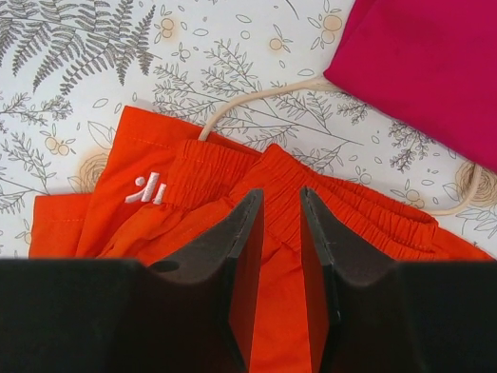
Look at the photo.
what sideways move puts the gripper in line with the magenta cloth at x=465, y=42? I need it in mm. right 116 millimeters
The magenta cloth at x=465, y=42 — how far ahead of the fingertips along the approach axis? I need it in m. 0.123 meters
